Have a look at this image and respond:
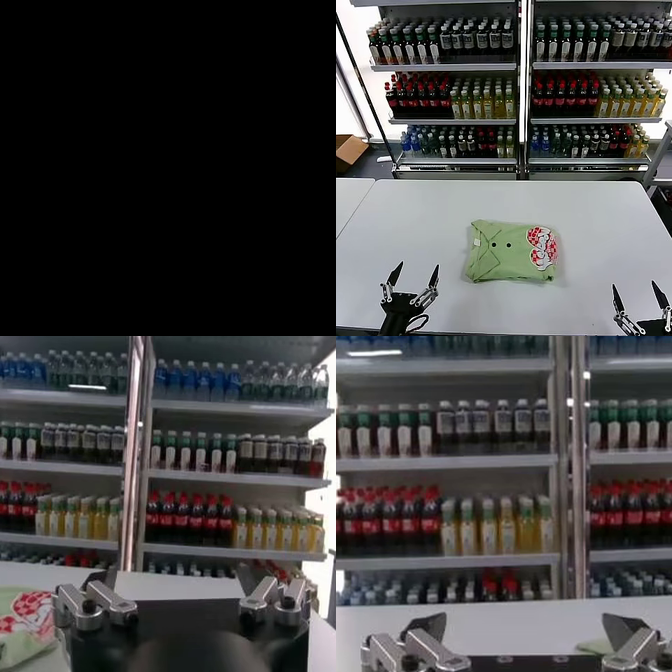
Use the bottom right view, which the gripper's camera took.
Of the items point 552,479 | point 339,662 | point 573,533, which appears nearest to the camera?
point 339,662

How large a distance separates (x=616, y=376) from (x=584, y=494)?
0.537 meters

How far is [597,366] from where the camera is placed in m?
1.404

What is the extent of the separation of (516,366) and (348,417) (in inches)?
24.26

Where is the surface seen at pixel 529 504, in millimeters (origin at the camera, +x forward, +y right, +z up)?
(1395, 92, -2)

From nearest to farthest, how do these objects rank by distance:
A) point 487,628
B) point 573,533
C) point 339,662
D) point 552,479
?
point 339,662 → point 487,628 → point 573,533 → point 552,479

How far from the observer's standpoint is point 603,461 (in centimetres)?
139.4

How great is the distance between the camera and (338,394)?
162.7 centimetres

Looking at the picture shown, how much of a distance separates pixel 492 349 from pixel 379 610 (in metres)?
1.062

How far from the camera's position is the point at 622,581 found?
4.944 ft

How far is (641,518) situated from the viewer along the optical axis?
1.416m

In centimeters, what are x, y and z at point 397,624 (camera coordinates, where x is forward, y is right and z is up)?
(59.1, -16.6, -18.8)

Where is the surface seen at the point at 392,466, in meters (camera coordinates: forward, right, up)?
(1.349, -0.387, 0.128)

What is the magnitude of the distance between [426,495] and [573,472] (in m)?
0.542

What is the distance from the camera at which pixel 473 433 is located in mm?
1395

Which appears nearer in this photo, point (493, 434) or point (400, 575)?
point (493, 434)

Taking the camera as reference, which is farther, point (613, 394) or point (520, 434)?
point (613, 394)

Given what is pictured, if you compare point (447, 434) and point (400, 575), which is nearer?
point (447, 434)

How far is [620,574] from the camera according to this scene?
1.540m

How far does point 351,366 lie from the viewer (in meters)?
1.363

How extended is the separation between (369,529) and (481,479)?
0.537m

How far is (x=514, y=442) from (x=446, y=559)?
485 millimetres

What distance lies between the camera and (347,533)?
4.457 ft
